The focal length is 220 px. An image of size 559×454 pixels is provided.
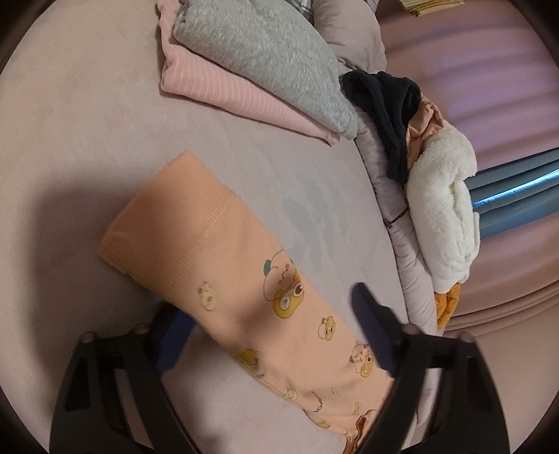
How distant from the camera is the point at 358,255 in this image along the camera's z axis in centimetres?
28.0

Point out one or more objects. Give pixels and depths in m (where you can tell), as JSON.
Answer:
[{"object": "white plush duck", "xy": [443, 209], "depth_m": 0.321}, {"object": "bed", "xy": [87, 122]}, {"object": "dark garment", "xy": [384, 104], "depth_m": 0.348}]

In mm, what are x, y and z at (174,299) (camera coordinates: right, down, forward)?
(-53, 36, 95)

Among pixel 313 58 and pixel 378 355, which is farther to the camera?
pixel 313 58

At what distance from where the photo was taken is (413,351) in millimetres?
58

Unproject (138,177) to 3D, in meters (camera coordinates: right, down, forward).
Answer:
(-0.077, -0.028, 0.097)

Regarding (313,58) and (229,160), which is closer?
(229,160)

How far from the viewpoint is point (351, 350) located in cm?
21.3

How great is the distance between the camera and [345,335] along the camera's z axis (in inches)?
8.28

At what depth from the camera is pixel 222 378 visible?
0.10m

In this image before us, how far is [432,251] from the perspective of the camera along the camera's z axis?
1.259 ft

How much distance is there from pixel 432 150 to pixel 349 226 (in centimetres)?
26.2

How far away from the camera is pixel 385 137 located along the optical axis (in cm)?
38.2

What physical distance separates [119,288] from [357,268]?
264 millimetres

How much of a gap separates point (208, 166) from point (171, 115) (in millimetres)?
47

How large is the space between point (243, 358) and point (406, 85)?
532mm

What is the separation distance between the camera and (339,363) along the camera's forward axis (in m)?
0.19

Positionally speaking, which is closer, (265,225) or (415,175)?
(265,225)
